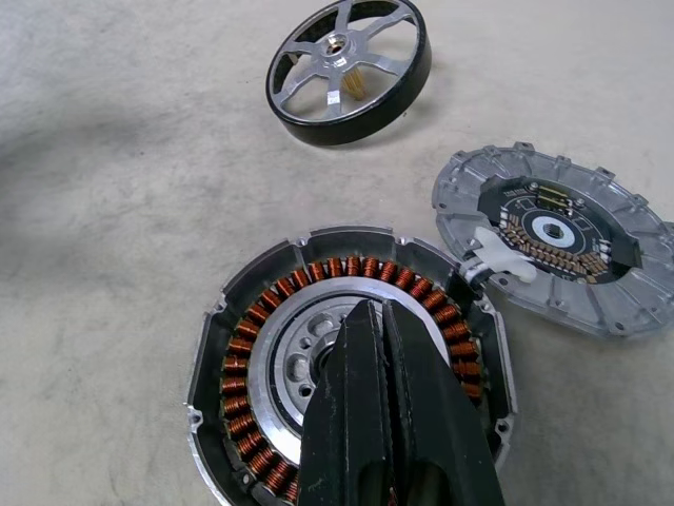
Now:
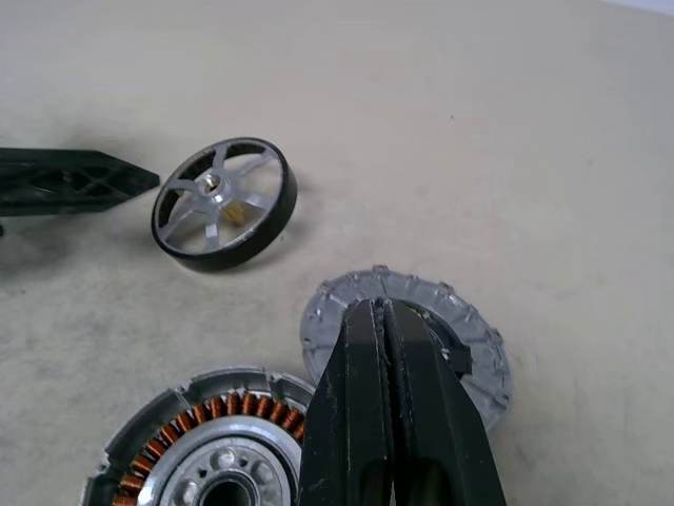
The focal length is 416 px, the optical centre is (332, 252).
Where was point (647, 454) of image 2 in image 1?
out of view
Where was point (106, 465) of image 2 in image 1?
[223, 306]
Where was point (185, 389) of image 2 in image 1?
[303, 243]
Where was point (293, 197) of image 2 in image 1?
[427, 63]
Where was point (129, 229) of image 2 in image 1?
[242, 99]
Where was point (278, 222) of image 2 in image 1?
[409, 91]
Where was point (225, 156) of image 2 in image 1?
[349, 16]
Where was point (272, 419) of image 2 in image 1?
[398, 284]
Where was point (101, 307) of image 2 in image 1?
[214, 171]
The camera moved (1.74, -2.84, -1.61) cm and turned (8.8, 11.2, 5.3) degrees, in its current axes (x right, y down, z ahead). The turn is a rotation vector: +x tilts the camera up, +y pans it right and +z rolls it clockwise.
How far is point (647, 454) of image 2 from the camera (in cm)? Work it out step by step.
Same point in image 1: out of view, so can't triangulate
Estimated depth ≈ 14.6 cm
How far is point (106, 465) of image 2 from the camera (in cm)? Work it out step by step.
Same point in image 1: (223, 306)
Lens distortion: small
Without the rotation = (223, 306) rotated by (-8.8, -11.2, -5.3) degrees = (134, 395)
Disparity in y = 395 − 465 = -70 px
Pixels from centre = 395 − 252 = 143 px
Depth = (focal length × move down − pixels from centre × move ahead) / disparity = (416 × (-2.84) − 143 × (-1.61)) / (-70) = (-1181.44 − (-230.23)) / (-70) = -951.21 / (-70) = 13.6 cm
